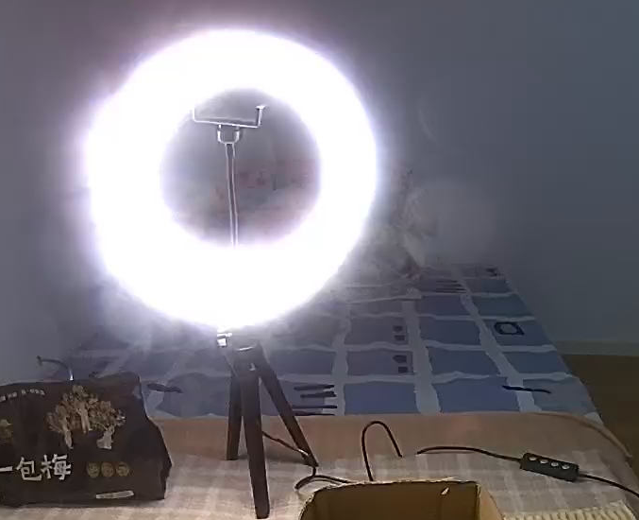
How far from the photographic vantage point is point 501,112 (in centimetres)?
171.8

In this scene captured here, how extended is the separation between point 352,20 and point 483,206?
72.6 centimetres

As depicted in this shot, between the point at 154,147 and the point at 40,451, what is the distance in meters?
0.355

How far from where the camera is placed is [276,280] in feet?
1.878

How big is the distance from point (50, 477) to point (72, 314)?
0.651 m

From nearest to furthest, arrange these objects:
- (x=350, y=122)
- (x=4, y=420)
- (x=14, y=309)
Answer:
(x=350, y=122), (x=4, y=420), (x=14, y=309)

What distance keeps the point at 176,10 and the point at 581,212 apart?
57.50 inches

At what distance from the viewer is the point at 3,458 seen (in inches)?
23.26

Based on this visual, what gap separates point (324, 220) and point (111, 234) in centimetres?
21.0

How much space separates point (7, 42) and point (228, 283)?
2.461ft

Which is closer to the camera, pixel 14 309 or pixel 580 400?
pixel 580 400

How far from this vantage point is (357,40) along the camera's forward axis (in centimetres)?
172.2

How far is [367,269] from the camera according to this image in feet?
4.467

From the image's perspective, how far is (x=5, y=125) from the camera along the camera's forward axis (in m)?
0.946

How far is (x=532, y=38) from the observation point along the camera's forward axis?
5.437 ft

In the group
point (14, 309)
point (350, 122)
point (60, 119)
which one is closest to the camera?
point (350, 122)

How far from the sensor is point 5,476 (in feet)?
1.937

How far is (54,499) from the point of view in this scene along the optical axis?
23.40 inches

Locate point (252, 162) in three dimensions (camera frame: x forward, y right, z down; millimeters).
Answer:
(552, -65, -95)

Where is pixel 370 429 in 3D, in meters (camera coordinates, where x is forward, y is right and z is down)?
(0.734, 0.065, 0.220)

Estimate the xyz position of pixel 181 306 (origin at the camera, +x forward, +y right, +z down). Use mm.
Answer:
(576, -139, 42)

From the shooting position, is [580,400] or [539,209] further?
[539,209]

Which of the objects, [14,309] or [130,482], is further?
[14,309]
